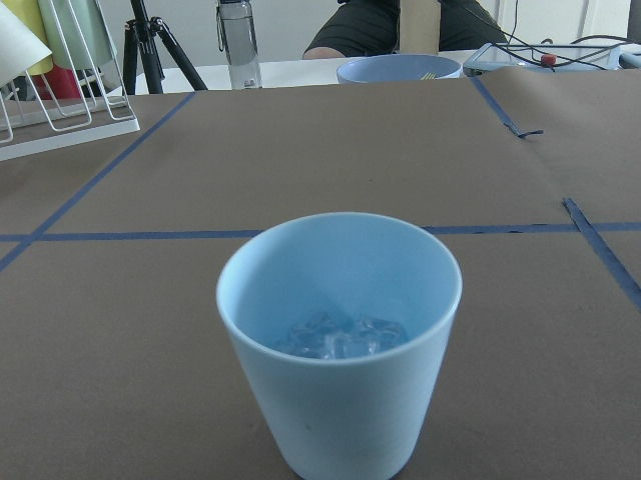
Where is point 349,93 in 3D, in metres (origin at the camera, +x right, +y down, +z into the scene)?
(0.038, -0.201, 0.628)

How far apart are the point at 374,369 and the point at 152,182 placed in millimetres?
358

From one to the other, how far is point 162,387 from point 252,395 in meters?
0.046

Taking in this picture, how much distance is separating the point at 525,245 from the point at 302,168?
209mm

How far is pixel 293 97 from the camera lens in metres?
0.629

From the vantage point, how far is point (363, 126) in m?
0.515

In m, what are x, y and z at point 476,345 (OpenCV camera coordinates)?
(0.078, 0.052, 0.234)

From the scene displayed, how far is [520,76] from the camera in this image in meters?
0.632

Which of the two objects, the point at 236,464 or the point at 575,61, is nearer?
the point at 236,464

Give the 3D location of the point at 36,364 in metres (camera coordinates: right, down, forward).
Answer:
(-0.151, 0.065, 0.246)

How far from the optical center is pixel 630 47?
103.0cm

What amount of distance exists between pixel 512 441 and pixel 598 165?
0.295 m

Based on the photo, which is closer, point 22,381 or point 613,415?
point 613,415

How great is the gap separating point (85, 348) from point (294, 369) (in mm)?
175

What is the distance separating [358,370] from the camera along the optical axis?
0.128m

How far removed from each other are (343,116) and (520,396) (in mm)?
408

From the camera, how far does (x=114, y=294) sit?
0.958ft

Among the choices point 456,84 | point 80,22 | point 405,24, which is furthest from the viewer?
point 405,24

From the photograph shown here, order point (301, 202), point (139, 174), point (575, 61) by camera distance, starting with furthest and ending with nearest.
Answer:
point (575, 61) > point (139, 174) > point (301, 202)

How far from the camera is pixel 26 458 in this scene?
19.9 centimetres

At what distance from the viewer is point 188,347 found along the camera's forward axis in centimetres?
24.8

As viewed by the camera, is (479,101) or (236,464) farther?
(479,101)

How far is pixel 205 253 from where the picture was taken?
324 millimetres
